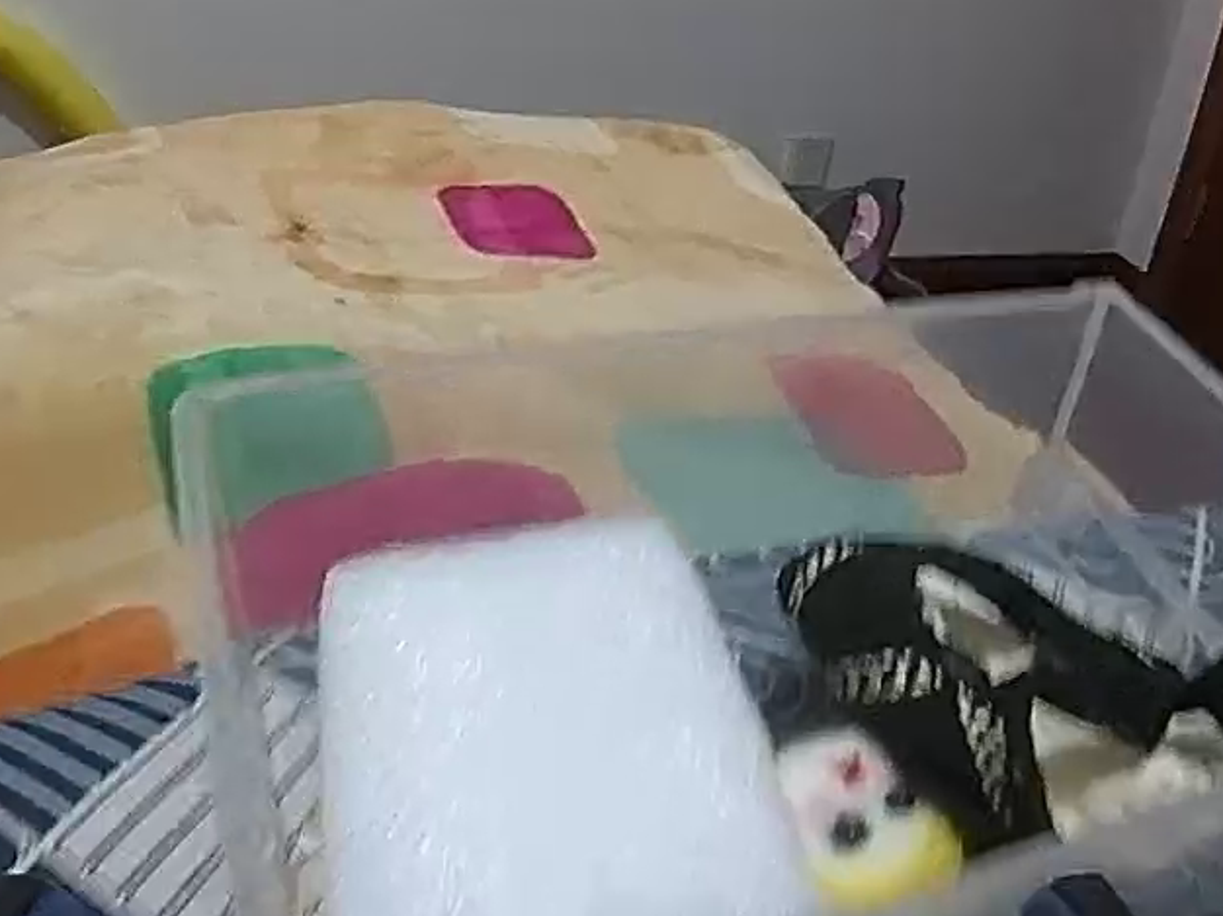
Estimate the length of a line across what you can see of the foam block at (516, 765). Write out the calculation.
True size: about 7.7 cm
Endpoints: (323, 798), (760, 725)
Apparent size = sqrt((760 - 323)^2 + (798 - 725)^2) = 443 px
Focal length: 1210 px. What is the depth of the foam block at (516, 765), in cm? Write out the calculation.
Depth = focal length * true size / apparent size = 1210 * 7.7 / 443 = 21.0 cm
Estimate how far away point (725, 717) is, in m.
0.21
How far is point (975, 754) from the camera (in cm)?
21.8
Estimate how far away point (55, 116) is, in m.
1.29
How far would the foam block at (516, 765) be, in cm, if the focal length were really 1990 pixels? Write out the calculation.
Depth = focal length * true size / apparent size = 1990 * 7.7 / 443 = 34.6 cm
